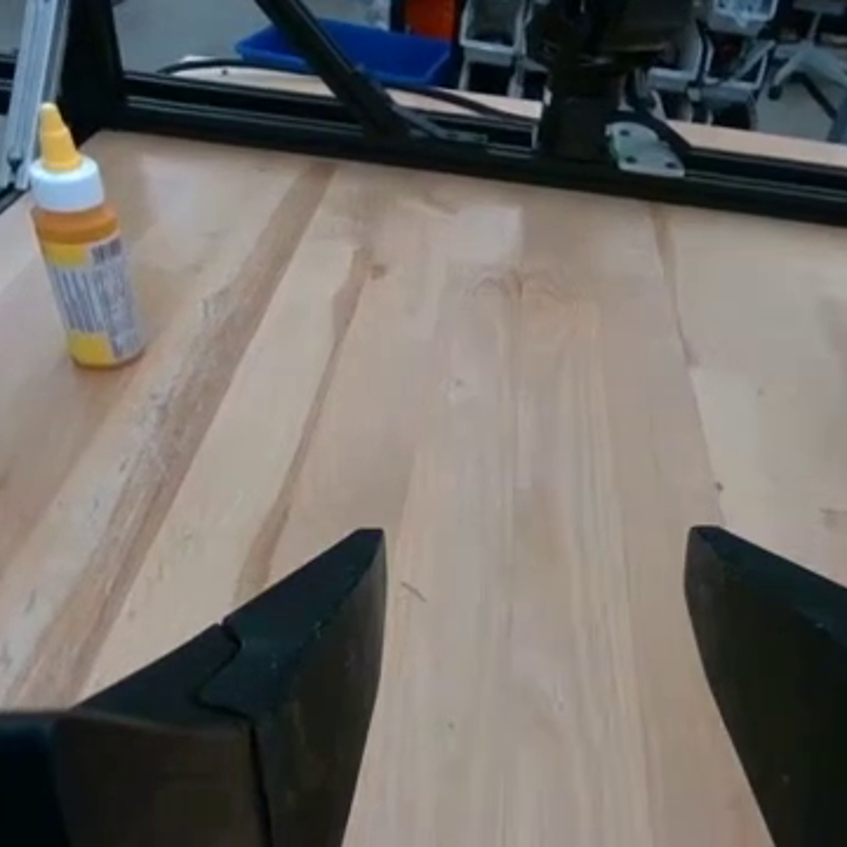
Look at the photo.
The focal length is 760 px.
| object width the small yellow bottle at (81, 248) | 33 mm |
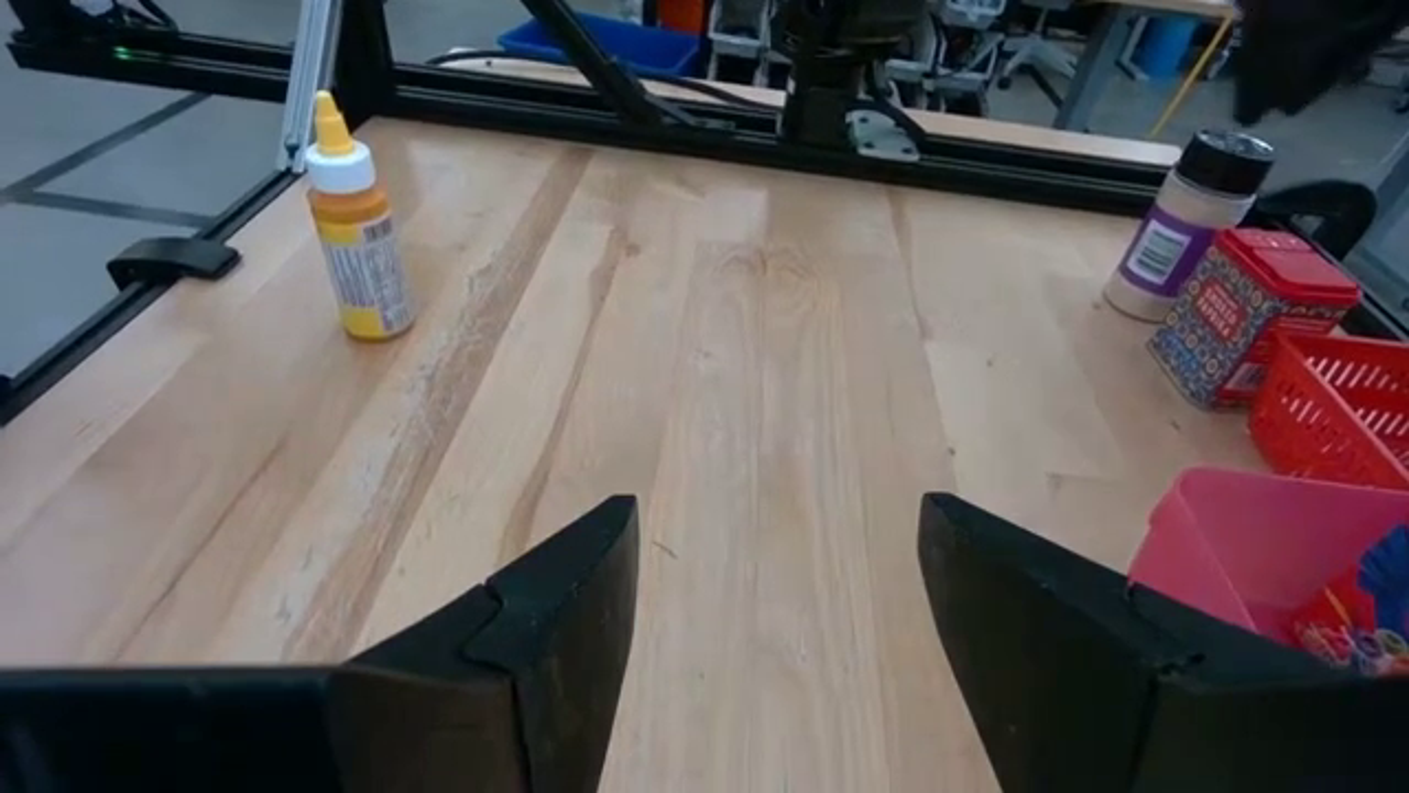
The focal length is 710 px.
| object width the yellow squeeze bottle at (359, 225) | 33 mm |
